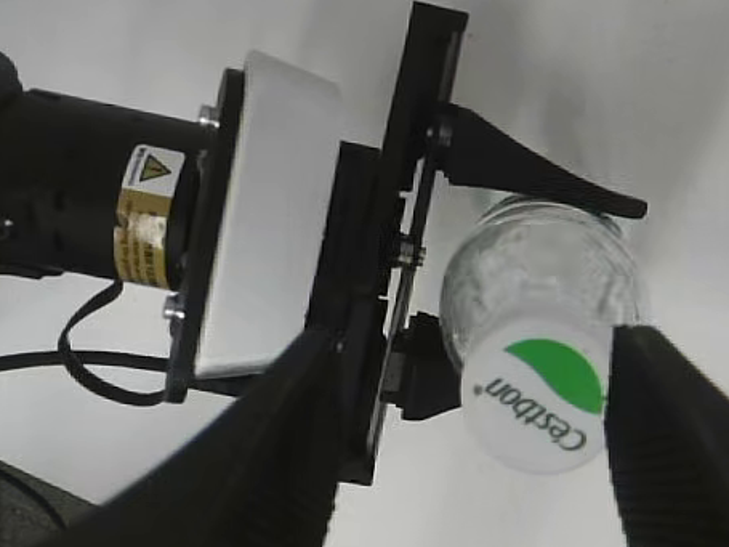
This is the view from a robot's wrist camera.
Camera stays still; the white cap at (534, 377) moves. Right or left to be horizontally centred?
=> Left.
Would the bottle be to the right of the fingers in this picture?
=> Yes.
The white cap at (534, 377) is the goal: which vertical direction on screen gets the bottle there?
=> Down.
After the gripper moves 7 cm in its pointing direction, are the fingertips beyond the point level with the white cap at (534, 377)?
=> Yes.
